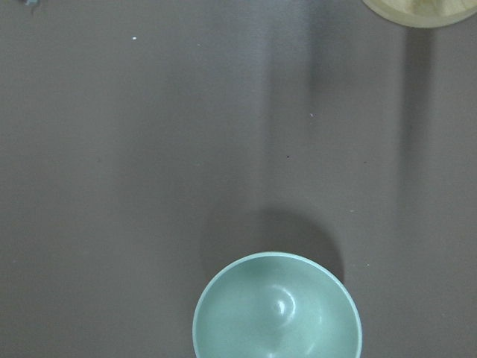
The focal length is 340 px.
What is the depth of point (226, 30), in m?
0.319
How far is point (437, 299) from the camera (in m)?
0.318
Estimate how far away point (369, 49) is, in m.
0.310
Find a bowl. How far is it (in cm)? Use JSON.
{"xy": [273, 305], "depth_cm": 32.8}
